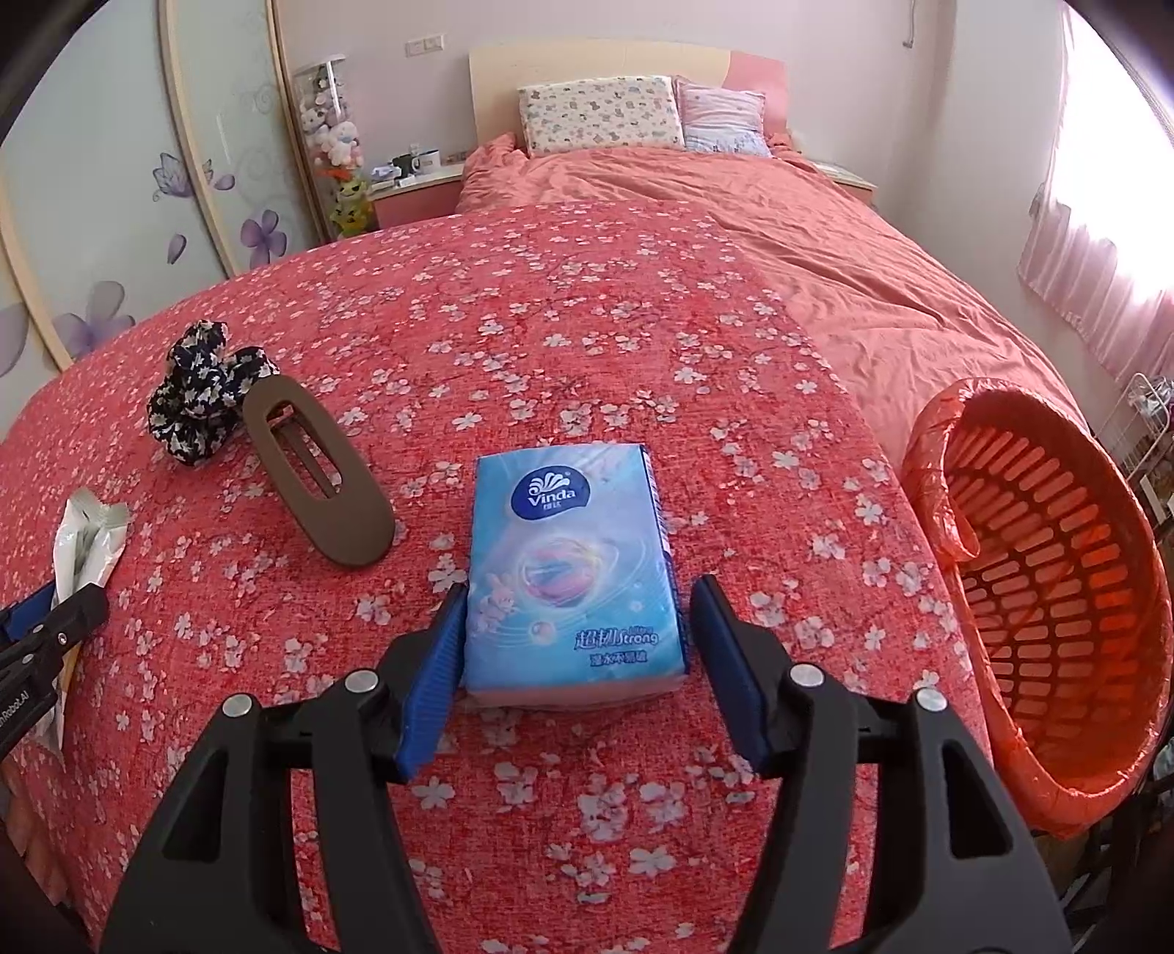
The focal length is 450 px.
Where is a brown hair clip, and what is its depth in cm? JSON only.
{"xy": [348, 521], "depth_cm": 13.3}
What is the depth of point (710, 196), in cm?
114.2
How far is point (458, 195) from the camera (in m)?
1.532
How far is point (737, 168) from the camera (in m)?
1.360
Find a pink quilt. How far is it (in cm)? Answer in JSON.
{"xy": [894, 323], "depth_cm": 68.2}
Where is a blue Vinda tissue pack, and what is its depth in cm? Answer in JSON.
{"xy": [572, 601], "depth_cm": 10.4}
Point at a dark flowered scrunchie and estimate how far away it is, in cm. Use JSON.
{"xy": [205, 415], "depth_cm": 15.0}
